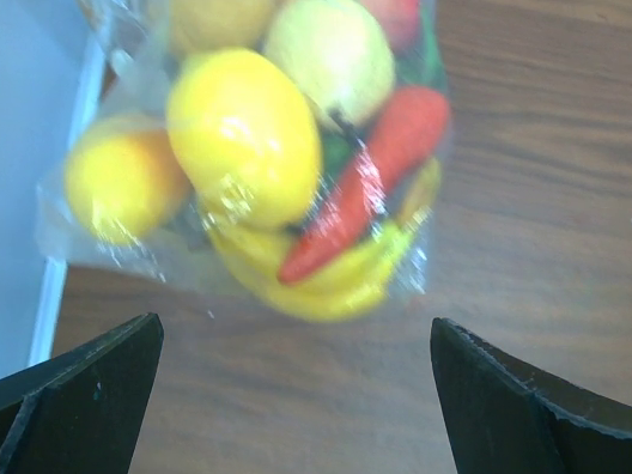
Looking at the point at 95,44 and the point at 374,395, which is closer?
the point at 374,395

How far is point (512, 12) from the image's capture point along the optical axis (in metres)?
0.340

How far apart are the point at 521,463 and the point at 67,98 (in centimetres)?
36.7

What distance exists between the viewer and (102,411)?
0.105 metres

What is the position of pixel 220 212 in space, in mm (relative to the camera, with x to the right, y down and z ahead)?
(-44, -11, 218)

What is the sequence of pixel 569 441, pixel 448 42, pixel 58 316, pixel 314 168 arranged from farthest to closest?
pixel 448 42 > pixel 58 316 > pixel 314 168 > pixel 569 441

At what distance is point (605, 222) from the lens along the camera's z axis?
331 millimetres

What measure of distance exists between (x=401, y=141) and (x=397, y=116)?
0.014 m

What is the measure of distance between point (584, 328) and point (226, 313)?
0.251 metres

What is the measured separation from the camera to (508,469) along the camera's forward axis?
3.35 inches

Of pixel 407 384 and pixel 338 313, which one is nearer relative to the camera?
pixel 338 313

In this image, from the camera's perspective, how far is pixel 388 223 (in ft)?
0.790

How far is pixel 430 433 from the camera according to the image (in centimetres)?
31.4

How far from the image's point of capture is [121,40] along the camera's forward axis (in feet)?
1.081

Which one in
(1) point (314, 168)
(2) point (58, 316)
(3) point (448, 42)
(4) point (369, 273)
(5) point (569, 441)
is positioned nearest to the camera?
(5) point (569, 441)

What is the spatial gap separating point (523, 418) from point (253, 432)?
0.260 metres

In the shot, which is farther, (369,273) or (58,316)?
(58,316)

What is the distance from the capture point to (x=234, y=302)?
12.37 inches

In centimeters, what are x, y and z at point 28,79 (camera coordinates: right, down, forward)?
(-19.0, -10.4, 31.0)

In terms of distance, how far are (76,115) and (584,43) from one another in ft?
1.227

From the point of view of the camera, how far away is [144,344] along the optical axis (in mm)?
130

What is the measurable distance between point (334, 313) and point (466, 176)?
0.147m

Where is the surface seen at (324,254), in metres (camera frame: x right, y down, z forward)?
(0.004, 0.009, 0.228)
